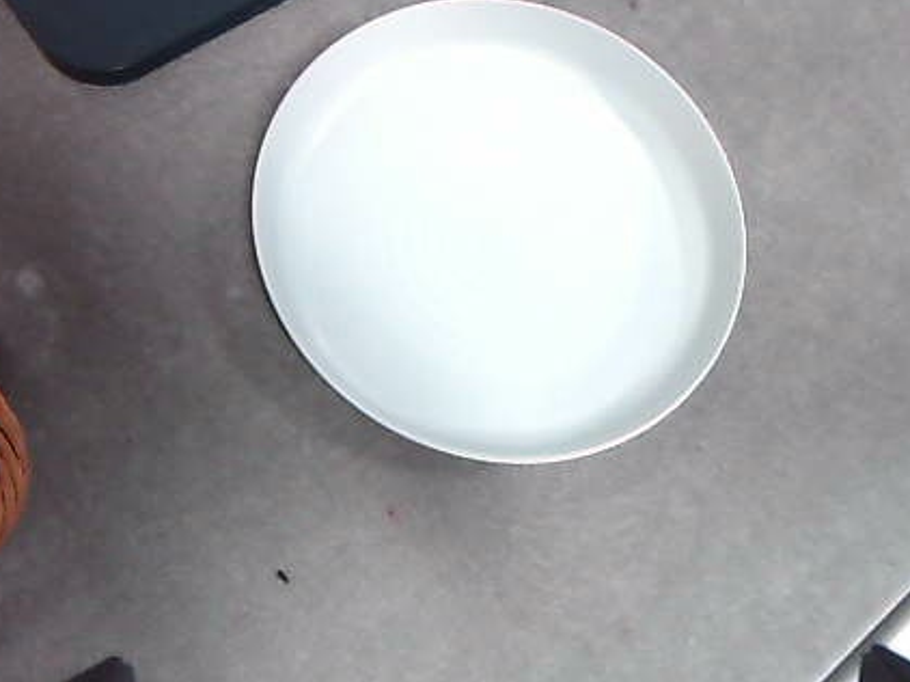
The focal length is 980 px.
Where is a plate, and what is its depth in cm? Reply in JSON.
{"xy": [497, 214], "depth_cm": 38.2}
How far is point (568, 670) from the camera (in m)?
0.35
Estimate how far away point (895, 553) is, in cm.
38.3
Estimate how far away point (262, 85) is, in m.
0.38
